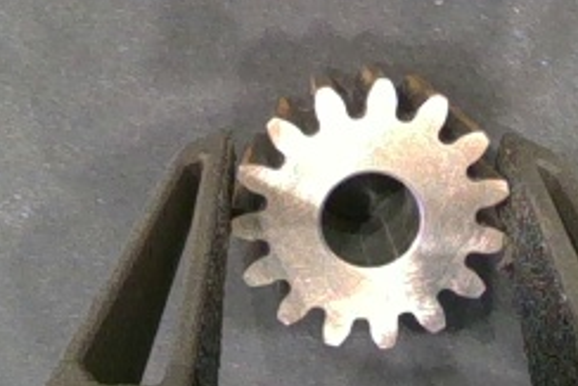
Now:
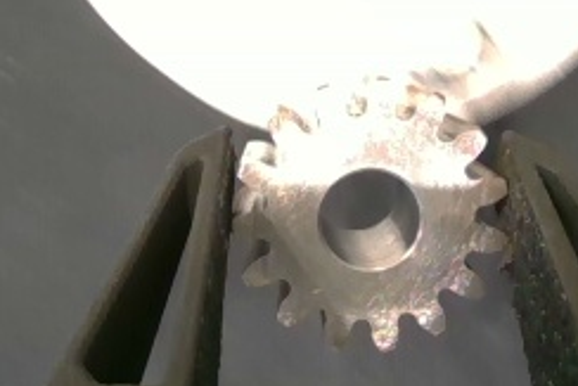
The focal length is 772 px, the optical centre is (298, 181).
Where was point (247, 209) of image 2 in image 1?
moved
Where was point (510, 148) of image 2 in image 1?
on the gripper
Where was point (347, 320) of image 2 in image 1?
moved
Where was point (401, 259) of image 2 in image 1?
moved
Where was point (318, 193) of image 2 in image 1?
moved
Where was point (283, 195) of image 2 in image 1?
moved
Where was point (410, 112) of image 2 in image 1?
moved
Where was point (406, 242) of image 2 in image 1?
moved
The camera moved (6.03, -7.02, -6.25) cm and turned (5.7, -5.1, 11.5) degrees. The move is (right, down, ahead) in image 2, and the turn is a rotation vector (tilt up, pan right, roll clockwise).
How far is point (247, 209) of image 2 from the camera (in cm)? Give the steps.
Same point in image 1: it moved, so can't triangulate
Depth by eye ≈ 11.2 cm
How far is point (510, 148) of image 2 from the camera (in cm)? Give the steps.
Same point in image 1: it moves with the camera, so can't triangulate
Depth by eye ≈ 11.3 cm
